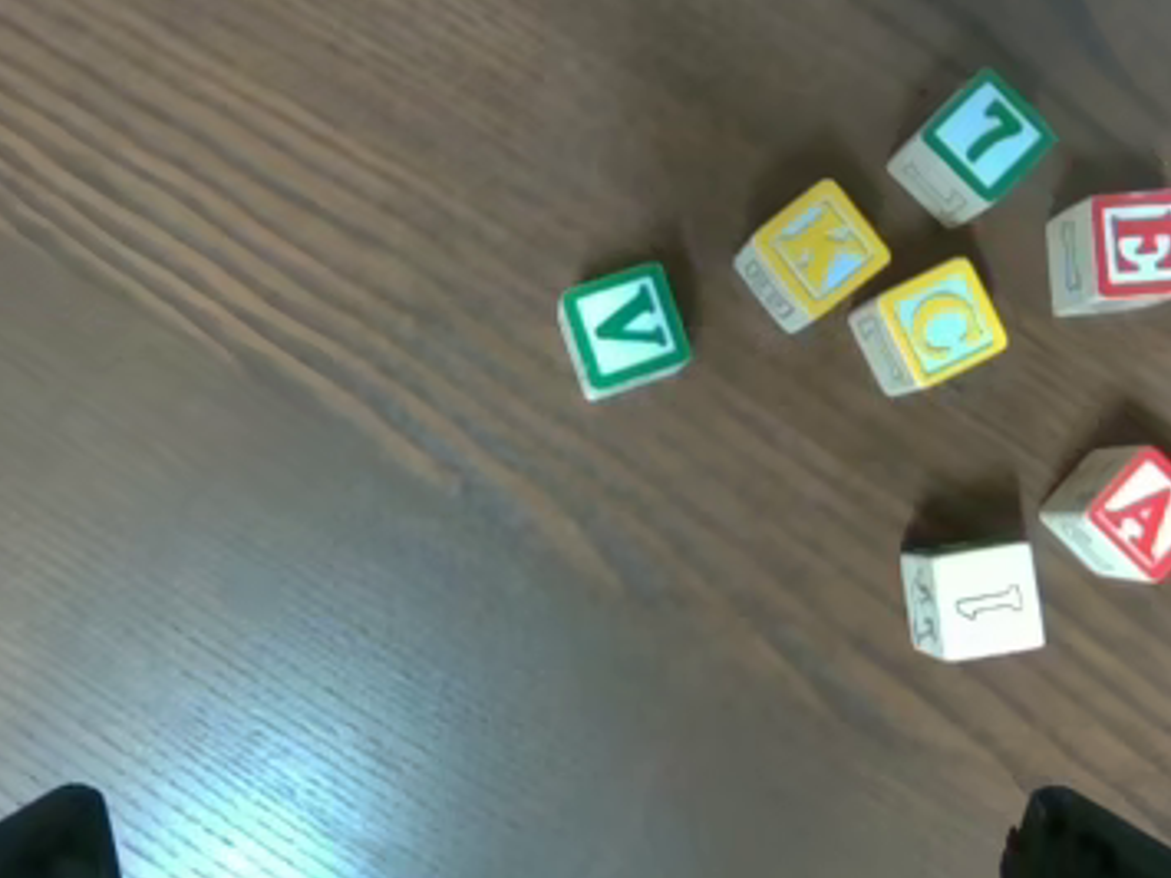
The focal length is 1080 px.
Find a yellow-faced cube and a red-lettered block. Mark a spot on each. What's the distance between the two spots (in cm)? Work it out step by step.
Yellow-faced cube: at (813, 255), depth ≈ 30.6 cm
Red-lettered block: at (1126, 509), depth ≈ 30.6 cm
Gap across the image ≈ 11.6 cm
Depth gap = 30.6 − 30.6 = 0.0 cm
Total distance = √(gap across the image² + depth gap²) = √(11.6² + 0.0²) = 11.6 cm
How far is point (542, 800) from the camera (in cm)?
33.0
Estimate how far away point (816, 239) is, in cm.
30.6
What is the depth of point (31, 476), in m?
0.33
